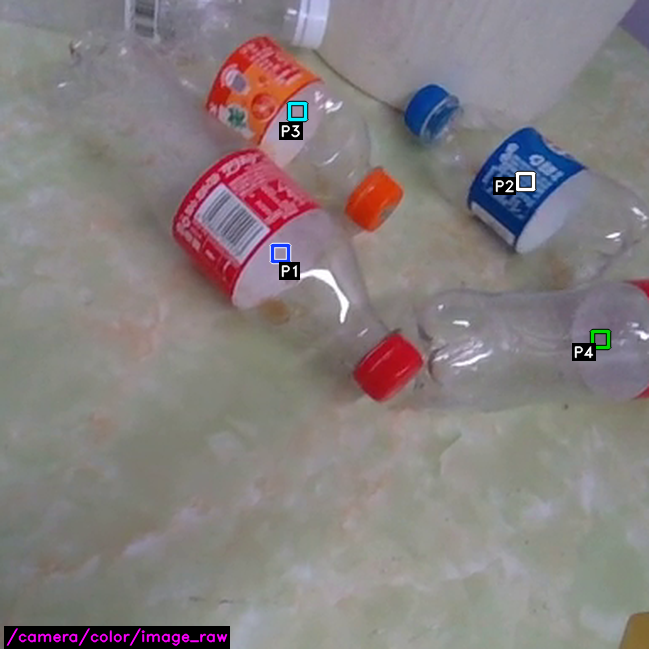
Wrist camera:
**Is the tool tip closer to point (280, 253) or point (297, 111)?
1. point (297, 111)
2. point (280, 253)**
2.

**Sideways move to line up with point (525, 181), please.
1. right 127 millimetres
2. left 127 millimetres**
1.

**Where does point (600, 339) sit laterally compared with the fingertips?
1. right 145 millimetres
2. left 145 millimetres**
1.

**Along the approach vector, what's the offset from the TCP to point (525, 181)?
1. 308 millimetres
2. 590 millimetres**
1.

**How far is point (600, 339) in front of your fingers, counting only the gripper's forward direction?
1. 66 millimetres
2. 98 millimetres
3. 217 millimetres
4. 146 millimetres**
3.

